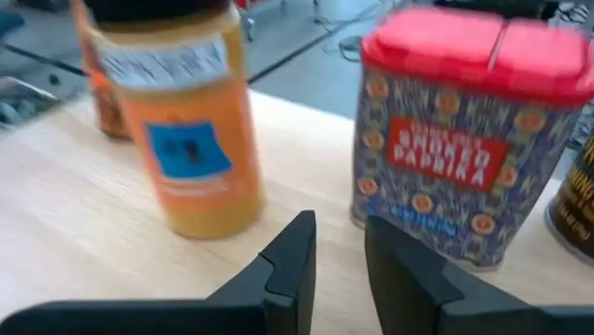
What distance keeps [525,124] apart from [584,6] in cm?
224.1

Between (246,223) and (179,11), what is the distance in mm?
91

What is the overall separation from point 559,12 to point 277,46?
1797mm

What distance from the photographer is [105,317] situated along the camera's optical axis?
0.035 m

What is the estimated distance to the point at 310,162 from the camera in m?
0.192

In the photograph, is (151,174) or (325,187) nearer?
(151,174)

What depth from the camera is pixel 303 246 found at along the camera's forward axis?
0.263 feet

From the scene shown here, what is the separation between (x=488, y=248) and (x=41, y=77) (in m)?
3.035

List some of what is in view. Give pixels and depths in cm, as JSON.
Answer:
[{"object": "orange bottle", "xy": [174, 113], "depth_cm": 11.3}, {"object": "red-lidded paprika tin", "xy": [469, 134], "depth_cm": 9.6}]

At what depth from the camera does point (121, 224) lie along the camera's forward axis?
0.535 ft

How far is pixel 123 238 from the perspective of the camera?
6.15 inches

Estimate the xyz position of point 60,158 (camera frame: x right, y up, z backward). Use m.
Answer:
(-0.137, 0.005, -0.205)

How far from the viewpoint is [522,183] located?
99 mm

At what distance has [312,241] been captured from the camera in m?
0.084

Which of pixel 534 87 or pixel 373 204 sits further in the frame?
pixel 373 204

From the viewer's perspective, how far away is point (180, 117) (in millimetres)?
114

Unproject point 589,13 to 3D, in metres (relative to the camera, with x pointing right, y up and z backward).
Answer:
(1.431, 0.754, -1.637)

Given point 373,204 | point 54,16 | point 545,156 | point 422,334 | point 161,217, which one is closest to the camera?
point 422,334
